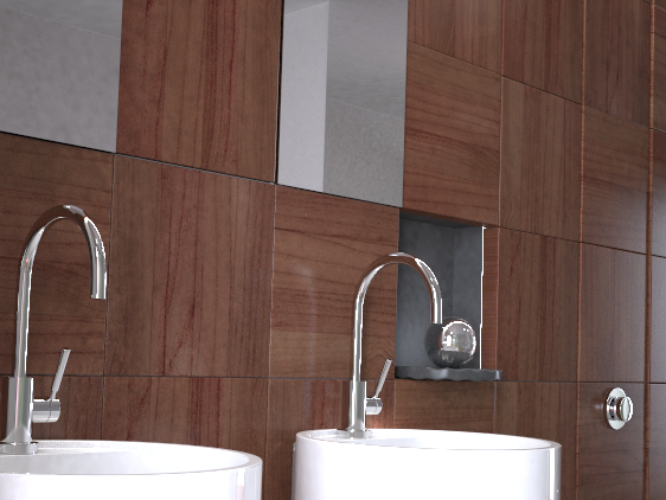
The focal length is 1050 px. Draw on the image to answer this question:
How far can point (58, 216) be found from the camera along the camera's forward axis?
1.28 meters

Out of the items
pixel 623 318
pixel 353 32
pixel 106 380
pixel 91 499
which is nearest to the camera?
pixel 91 499

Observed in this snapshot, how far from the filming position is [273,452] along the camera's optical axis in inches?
66.8

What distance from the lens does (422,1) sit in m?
2.04

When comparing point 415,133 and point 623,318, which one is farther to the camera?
point 623,318

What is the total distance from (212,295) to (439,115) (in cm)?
67

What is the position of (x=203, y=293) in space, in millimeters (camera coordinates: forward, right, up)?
(1610, -200, -67)

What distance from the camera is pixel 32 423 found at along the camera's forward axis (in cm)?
132

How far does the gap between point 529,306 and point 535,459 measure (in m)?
0.78

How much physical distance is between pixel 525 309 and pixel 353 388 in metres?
0.62

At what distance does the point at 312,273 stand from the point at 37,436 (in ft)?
1.88

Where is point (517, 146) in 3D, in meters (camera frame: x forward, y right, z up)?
(2.24, 0.39, 0.22)

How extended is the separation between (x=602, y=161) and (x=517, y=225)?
15.2 inches

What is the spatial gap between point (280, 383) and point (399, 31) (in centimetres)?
71

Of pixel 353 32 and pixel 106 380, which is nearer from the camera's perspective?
pixel 106 380

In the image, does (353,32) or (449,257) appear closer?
(353,32)

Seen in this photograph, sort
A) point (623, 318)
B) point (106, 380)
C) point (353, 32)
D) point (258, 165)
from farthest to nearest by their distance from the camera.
point (623, 318)
point (353, 32)
point (258, 165)
point (106, 380)

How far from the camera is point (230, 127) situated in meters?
1.67

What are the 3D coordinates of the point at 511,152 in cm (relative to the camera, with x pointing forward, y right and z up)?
(223, 37, 21)

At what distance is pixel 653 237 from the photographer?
2642 millimetres

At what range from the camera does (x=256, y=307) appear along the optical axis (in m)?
1.69

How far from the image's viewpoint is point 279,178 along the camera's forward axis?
173cm

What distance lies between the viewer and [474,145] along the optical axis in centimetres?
214
